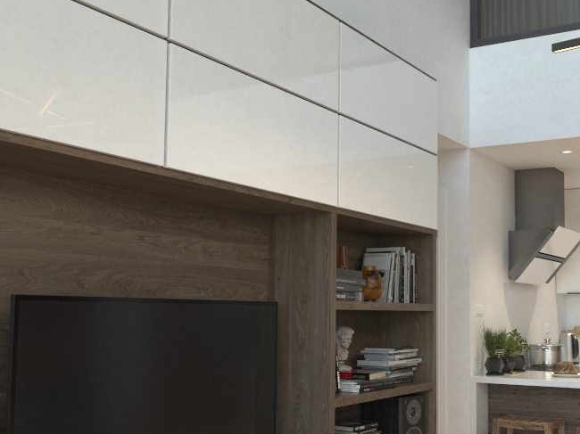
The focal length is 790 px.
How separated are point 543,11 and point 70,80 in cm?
398

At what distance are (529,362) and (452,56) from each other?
2.61 m

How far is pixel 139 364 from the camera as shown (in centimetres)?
253

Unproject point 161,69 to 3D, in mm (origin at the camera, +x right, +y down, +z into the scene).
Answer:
(-379, -437, 2406)

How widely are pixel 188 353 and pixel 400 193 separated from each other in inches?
55.9

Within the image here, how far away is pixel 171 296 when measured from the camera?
2861 mm

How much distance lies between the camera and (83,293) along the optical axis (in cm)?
253

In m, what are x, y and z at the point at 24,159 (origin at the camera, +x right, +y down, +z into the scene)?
(-0.71, -0.16, 2.19)

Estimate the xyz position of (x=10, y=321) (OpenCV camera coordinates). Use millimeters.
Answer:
(-747, 281, 2165)

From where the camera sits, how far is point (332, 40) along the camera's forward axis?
3.24 meters

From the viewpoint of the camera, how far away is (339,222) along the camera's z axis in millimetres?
3554

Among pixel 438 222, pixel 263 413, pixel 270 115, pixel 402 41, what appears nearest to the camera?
pixel 270 115

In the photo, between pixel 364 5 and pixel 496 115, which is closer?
pixel 364 5

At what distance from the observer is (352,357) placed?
390 cm

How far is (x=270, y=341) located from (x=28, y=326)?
3.70 ft

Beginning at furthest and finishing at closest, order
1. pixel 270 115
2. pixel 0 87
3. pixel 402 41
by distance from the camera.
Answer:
pixel 402 41 > pixel 270 115 > pixel 0 87

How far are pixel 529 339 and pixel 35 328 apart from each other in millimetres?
4896

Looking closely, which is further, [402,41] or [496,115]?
[496,115]

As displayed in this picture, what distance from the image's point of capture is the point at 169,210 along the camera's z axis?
2.88m

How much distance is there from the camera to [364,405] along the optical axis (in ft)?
12.8

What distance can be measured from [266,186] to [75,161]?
0.78 m

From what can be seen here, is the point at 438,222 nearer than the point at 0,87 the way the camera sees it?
No

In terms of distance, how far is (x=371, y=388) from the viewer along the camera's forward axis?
136 inches
